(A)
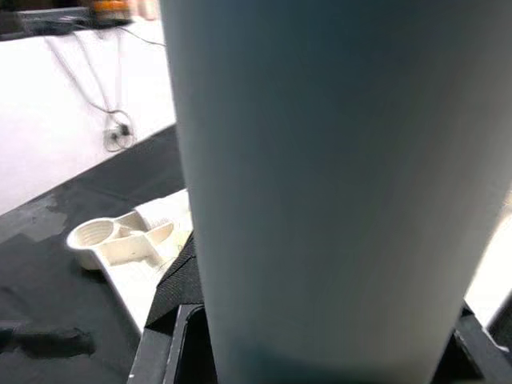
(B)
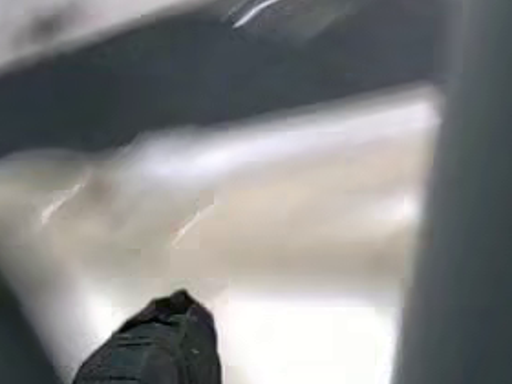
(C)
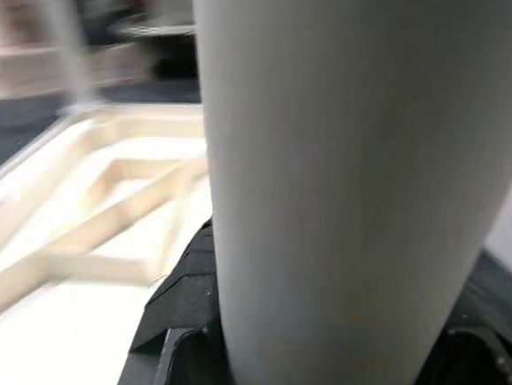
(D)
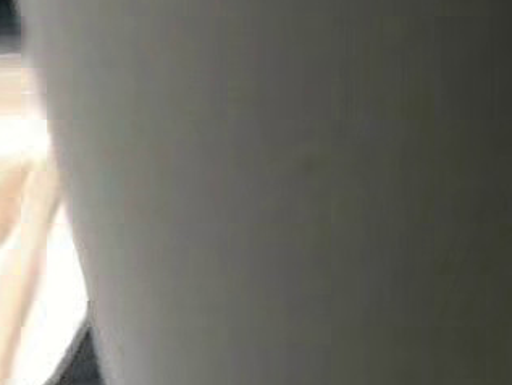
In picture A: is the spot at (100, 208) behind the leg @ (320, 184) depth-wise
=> yes
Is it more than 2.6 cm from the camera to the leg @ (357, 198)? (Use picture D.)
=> yes
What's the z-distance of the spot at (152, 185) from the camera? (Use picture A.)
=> Approximately 55.2 cm.
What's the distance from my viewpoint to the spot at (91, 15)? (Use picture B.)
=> That's 83.7 cm.
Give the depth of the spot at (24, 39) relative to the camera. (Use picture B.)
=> 79.3 cm, roughly.
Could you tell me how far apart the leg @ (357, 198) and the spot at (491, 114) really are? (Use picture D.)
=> Estimated: 1.0 cm.
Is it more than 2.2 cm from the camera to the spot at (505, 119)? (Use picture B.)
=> yes
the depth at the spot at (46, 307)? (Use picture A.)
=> Roughly 34.4 cm from the viewpoint.
